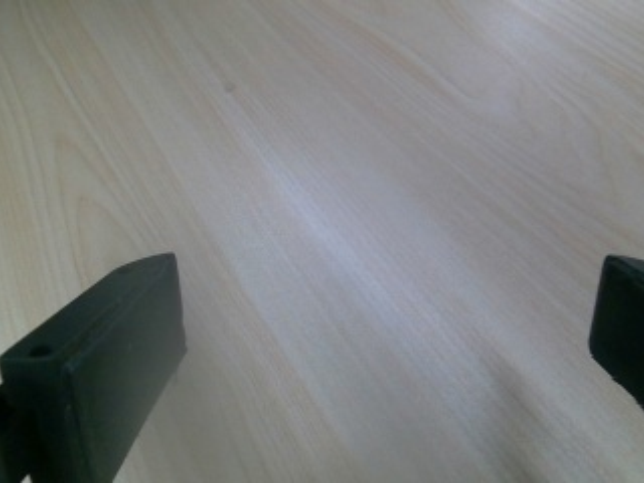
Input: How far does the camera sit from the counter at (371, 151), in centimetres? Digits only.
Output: 18.0
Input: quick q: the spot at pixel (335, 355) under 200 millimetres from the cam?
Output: Yep
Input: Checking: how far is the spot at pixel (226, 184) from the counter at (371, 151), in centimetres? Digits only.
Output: 6.1
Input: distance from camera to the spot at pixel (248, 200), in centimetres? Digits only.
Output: 17.7
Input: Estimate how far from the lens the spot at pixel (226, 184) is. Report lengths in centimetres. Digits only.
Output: 18.2
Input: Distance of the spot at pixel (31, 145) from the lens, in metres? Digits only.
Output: 0.208
